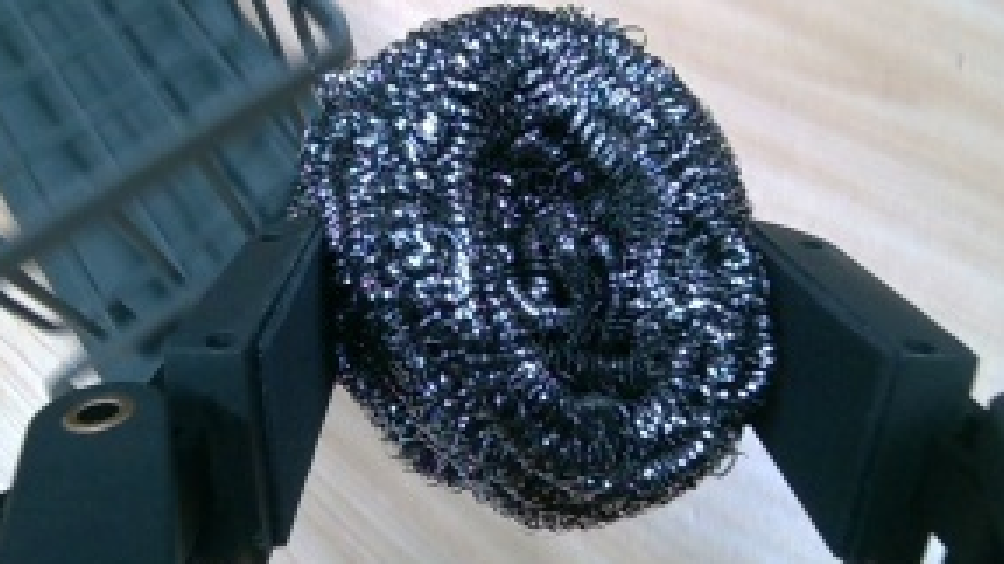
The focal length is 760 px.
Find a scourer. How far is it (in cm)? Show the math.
Position in the image: (519, 187)
Endpoints: (473, 12), (604, 524)
Size in the image = √((604 - 473)² + (524 - 12)²) = 528 px
Real size ≈ 6.4 cm
Distance from the camera = focal length × real size / size in the image = 760 × 6.4 / 528 = 9.2 cm
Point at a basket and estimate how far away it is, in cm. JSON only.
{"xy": [57, 29], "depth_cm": 27.4}
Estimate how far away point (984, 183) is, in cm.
23.3
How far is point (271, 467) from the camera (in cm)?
7.2
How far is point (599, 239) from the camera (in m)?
0.092
